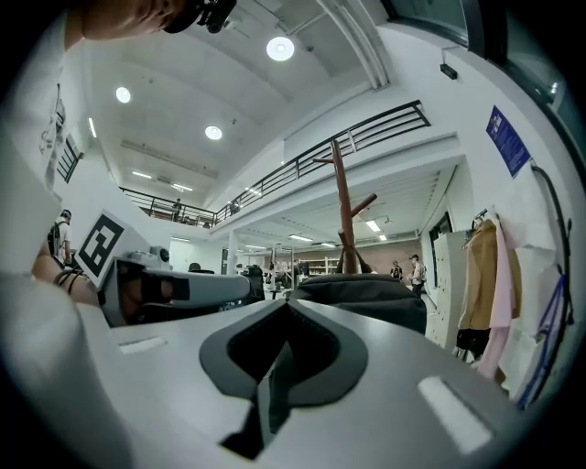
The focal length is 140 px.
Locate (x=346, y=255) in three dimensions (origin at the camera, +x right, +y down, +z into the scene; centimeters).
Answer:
(15.1, 6.2, 36.1)

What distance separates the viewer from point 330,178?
7.032ft

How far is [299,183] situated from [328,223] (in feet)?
7.362

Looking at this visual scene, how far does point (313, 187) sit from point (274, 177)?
172.4 centimetres

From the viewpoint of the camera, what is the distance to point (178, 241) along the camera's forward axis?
5570mm

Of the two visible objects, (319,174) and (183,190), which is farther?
(183,190)

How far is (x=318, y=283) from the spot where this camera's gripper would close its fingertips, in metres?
0.208

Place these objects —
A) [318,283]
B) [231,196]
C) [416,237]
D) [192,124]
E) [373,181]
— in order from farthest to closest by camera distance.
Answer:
[231,196] → [416,237] → [192,124] → [373,181] → [318,283]

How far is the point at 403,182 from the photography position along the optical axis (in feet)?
6.857

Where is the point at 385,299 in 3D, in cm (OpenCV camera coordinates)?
(17.8, 12.8, 21.6)

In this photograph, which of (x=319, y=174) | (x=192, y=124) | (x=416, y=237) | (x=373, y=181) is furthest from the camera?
(x=416, y=237)

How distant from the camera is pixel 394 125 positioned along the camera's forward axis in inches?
64.63

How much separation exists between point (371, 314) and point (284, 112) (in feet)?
17.185

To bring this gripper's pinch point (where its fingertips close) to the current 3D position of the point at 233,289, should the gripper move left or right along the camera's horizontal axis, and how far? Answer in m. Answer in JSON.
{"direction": "left", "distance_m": 0.049}

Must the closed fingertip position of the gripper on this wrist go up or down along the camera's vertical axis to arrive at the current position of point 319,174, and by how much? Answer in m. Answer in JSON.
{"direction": "up", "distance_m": 1.046}

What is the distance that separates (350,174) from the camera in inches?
75.38

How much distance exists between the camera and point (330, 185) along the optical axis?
213.3cm

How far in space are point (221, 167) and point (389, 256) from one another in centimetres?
879.8

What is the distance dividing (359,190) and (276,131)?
337.3 cm

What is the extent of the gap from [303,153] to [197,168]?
568.8cm

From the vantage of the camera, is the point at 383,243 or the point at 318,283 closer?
the point at 318,283

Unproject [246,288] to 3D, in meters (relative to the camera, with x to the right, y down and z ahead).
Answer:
(-0.046, 0.057, 0.131)

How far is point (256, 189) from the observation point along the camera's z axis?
398.9 cm

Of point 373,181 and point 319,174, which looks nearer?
point 373,181

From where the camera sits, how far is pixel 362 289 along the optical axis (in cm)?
25.1

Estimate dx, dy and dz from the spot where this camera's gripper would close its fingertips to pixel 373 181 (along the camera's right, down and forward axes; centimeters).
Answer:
(116.3, -77.1, 162.5)

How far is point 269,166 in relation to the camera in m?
4.923
